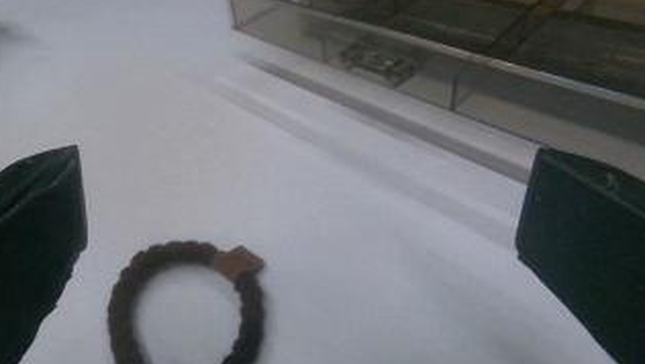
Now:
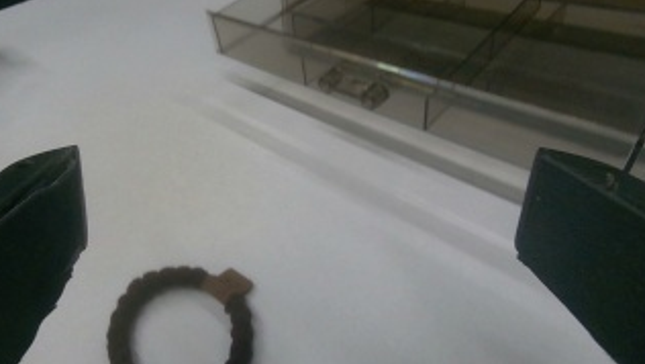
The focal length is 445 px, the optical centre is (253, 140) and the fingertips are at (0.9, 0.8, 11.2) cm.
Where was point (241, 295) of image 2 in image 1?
[251, 273]
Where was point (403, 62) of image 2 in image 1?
[431, 37]
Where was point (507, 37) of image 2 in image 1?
[541, 18]
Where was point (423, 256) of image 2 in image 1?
[443, 241]
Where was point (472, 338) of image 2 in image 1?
[488, 326]
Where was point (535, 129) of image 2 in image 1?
[575, 110]
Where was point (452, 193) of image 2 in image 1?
[474, 178]
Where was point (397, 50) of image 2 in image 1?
[422, 29]
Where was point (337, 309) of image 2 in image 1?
[353, 292]
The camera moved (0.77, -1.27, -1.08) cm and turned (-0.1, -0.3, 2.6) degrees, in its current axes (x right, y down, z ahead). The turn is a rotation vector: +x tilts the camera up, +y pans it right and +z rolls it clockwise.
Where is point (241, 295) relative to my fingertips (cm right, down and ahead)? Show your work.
In image 1: (251, 273)
Lens distortion: small
With the camera's turn undone = (251, 273) rotated by (0.1, 0.3, -2.6) degrees = (259, 272)
Shift in y = 272 − 295 = -23 px
Pixels from centre = 272 − 140 = 132 px
Depth = (focal length × move down − pixels from centre × move ahead) ÷ shift = (445 × (-1.27) − 132 × (-1.08)) ÷ (-23) = (-565.15 − (-142.56)) ÷ (-23) = -422.59 ÷ (-23) = 18.4 cm
Right of the camera = (x − centre x) × depth ÷ focal length = (241 − 253) × 18.4 ÷ 445 = -0.5 cm
Down from the camera = (y − centre y) × depth ÷ focal length = (295 − 140) × 18.4 ÷ 445 = 6.4 cm
From the fingertips = (right, down, depth) − fingertips = (-0.5, 6.4, 18.4) − (0.9, 0.8, 11.2) = (-1.4, 5.6, 7.2) cm
If I closed now, would that point be between the fingertips? no
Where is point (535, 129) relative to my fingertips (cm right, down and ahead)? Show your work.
In image 1: (575, 110)
Lens distortion: small
With the camera's turn undone = (575, 110) rotated by (0.1, 0.3, -2.6) degrees = (577, 94)
Shift in x = 577 − 535 = 42 px
Pixels from centre = 577 − 253 = 324 px
Depth = (focal length × move right − pixels from centre × move ahead) ÷ shift = (445 × 0.77 − 324 × (-1.08)) ÷ 42 = (342.65 − (-349.92)) ÷ 42 = 692.57 ÷ 42 = 16.5 cm
Right of the camera = (x − centre x) × depth ÷ focal length = (535 − 253) × 16.5 ÷ 445 = 10.5 cm
Down from the camera = (y − centre y) × depth ÷ focal length = (129 − 140) × 16.5 ÷ 445 = -0.4 cm
From the fingertips = (right, down, depth) − fingertips = (10.5, -0.4, 16.5) − (0.9, 0.8, 11.2) = (9.6, -1.2, 5.3) cm
If I closed now, would that point be between the fingertips? no
